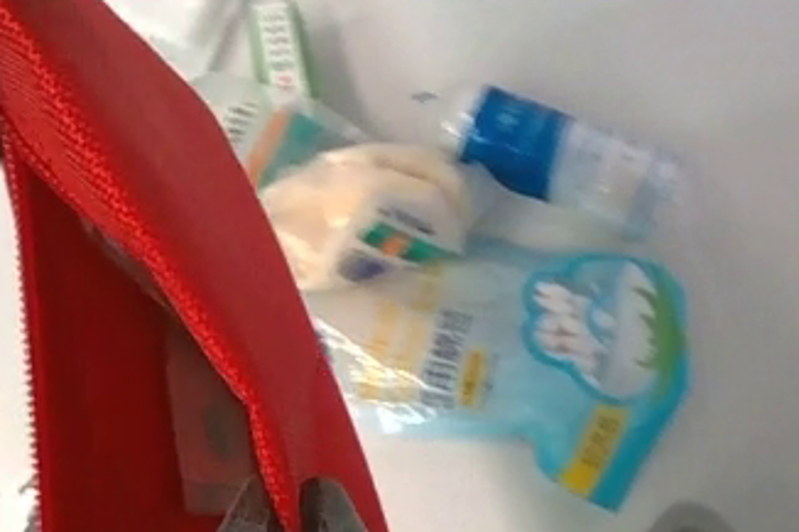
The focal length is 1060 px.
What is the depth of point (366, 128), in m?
0.41
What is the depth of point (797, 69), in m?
0.41
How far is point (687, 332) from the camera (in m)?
0.38
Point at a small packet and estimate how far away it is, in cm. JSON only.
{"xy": [515, 344], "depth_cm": 36.0}
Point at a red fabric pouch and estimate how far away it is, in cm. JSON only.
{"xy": [118, 165], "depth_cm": 13.3}
